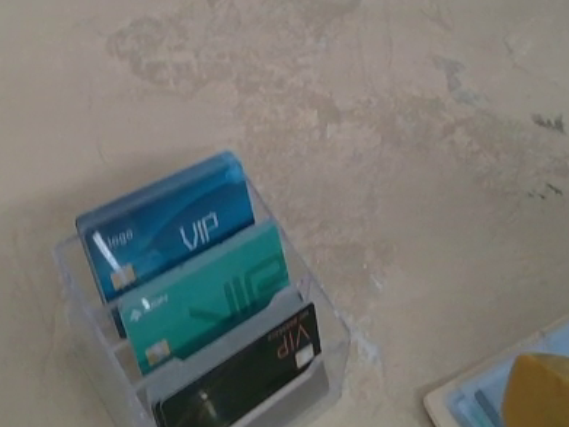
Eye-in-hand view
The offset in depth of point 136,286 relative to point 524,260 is -5.7 in.
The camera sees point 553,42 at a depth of 22.4 in.
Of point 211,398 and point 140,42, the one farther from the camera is point 140,42.
